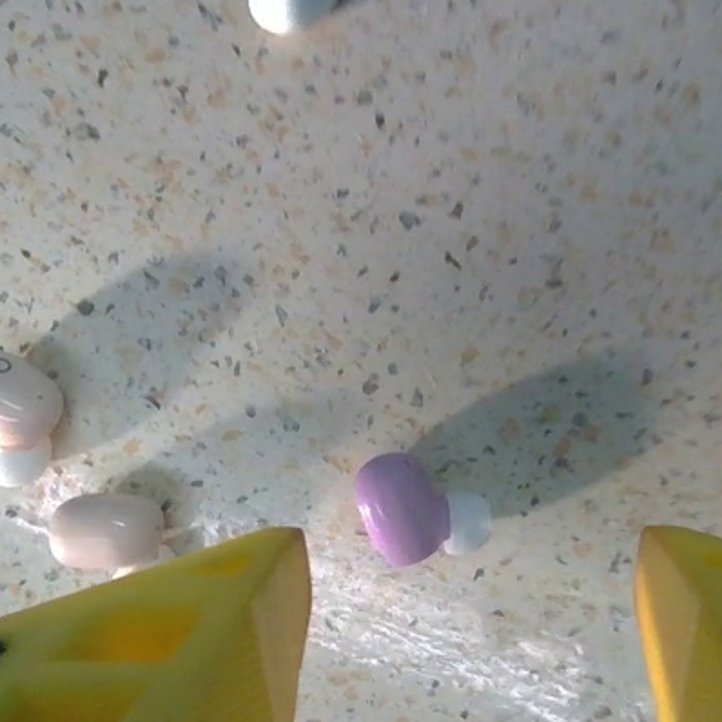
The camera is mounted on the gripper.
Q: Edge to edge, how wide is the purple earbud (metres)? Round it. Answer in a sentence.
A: To fit around the purple earbud, the fingers should spread 0.02 meters.
